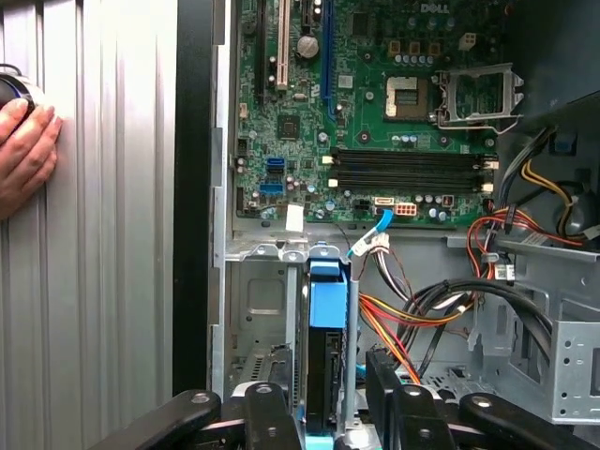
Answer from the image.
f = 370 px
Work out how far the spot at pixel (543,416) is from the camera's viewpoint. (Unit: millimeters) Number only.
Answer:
271
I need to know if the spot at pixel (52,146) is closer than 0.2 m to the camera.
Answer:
no
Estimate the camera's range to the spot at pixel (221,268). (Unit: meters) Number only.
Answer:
0.204
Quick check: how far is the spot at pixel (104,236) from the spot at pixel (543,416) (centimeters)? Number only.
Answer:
41.0
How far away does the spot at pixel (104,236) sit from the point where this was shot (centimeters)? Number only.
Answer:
36.9
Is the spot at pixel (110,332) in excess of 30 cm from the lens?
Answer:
yes
